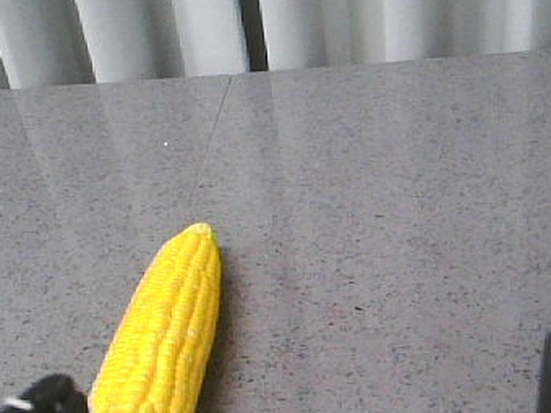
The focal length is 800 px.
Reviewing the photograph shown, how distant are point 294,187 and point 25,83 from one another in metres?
0.358

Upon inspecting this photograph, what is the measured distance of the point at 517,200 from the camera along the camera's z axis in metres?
0.528

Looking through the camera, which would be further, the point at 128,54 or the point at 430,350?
the point at 128,54

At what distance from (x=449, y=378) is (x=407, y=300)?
0.211ft

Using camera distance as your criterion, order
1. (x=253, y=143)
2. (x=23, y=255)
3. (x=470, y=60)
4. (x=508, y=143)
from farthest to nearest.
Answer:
(x=470, y=60), (x=253, y=143), (x=508, y=143), (x=23, y=255)

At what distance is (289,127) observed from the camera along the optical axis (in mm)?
660

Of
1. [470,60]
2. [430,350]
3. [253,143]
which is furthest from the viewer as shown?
[470,60]

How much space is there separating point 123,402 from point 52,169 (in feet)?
1.102

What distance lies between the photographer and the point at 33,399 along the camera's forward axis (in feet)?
0.342

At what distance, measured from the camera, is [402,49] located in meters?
0.747

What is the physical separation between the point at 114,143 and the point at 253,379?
31.7cm

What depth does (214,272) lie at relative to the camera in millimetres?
448

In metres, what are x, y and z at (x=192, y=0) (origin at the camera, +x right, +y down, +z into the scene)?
(-0.078, -0.192, 0.751)

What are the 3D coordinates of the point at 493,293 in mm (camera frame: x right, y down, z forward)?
(124, 50, 449)

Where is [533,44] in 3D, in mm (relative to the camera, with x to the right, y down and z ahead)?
(238, -149, 731)

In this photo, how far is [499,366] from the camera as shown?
40.1cm

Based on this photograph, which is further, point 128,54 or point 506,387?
point 128,54

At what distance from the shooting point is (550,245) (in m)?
0.480

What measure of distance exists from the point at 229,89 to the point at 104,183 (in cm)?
17.6

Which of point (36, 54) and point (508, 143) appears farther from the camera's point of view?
point (36, 54)

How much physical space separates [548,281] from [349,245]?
0.123 m

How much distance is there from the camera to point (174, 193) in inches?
23.18

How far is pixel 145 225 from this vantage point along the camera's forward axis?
557 mm
